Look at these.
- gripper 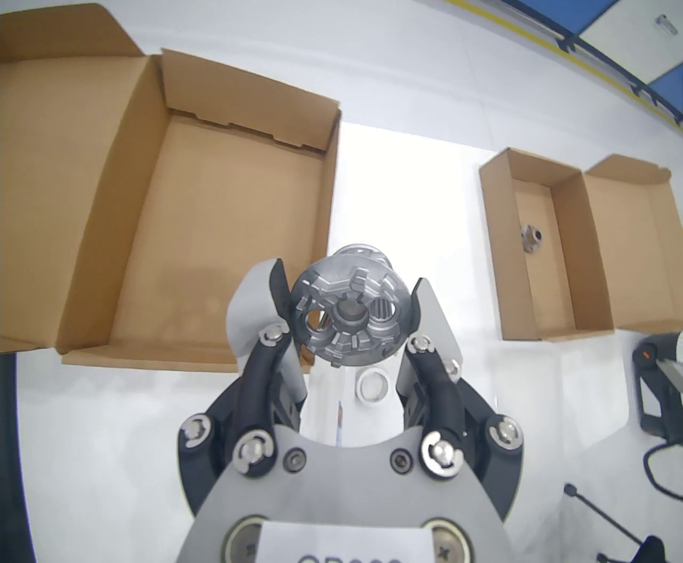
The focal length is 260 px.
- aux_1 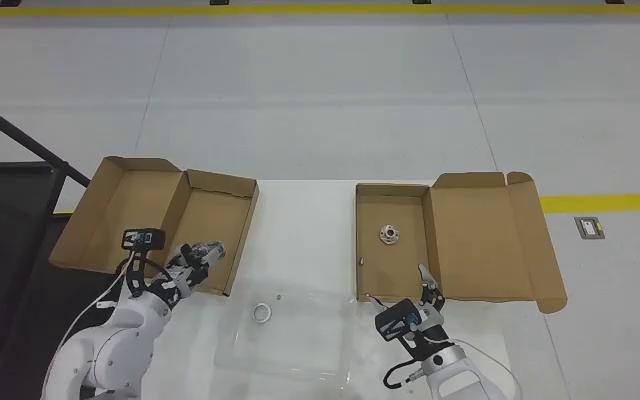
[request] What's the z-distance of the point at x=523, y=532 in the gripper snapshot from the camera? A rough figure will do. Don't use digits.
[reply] thirty-seven centimetres
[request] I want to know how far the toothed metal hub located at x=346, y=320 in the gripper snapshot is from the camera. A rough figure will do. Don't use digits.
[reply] twelve centimetres
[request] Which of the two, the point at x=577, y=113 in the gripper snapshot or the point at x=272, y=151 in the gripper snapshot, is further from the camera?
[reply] the point at x=577, y=113 in the gripper snapshot
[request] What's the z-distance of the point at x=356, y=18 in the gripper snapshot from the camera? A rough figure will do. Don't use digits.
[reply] one hundred fifteen centimetres
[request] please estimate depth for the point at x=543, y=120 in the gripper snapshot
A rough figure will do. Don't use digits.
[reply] one hundred forty-five centimetres
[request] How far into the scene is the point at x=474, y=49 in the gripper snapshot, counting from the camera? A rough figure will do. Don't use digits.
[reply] one hundred thirty-nine centimetres
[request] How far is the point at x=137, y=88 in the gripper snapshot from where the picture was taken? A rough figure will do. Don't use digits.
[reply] twenty-five centimetres
